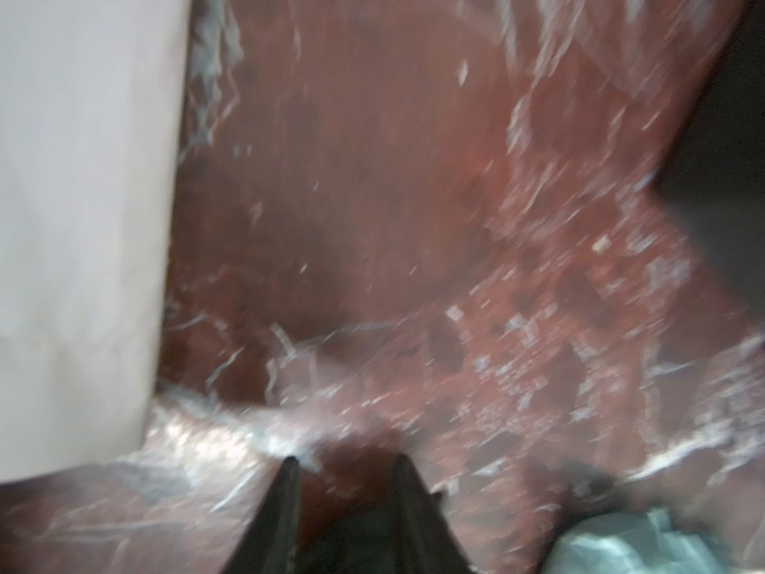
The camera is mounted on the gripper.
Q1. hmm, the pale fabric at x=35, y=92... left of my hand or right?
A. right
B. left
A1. B. left

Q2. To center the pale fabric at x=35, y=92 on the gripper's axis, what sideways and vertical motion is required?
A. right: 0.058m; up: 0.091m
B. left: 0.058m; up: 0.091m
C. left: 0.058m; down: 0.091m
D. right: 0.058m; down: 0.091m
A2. B. left: 0.058m; up: 0.091m

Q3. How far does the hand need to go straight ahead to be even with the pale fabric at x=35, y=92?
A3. 0.007m

